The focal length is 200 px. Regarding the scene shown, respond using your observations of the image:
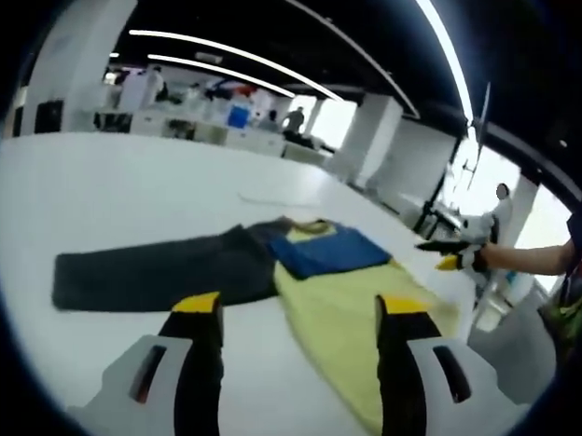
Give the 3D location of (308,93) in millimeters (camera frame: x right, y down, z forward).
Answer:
(516, -3925, 5360)

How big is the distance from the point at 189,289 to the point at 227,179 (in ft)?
1.36

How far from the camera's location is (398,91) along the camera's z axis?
2.92 metres

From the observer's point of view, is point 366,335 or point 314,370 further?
point 366,335

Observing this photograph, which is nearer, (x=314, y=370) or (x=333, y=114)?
(x=314, y=370)

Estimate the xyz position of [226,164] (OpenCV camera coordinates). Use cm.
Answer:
(-24.1, -19.7, 69.0)

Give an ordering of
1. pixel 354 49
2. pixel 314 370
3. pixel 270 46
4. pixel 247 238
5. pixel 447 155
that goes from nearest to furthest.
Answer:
pixel 314 370, pixel 247 238, pixel 354 49, pixel 270 46, pixel 447 155

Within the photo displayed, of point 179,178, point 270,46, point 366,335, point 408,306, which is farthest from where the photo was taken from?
point 270,46

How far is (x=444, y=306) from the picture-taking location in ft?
1.07

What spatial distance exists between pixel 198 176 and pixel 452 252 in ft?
2.21

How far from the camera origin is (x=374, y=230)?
1.999 ft

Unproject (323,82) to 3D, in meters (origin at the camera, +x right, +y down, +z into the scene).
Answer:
(0.840, -3.655, 4.390)

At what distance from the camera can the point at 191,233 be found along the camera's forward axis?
29.4 cm

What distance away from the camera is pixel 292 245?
356mm

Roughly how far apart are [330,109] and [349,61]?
2.35 m

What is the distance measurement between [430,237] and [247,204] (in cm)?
212.4

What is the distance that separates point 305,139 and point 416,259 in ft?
8.55

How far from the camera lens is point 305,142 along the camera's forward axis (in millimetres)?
2794

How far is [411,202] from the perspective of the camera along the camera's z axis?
6.564ft

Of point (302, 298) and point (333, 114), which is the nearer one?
point (302, 298)

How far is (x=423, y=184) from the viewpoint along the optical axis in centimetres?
381.8

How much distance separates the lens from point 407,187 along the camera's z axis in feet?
13.52

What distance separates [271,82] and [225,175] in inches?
245.54
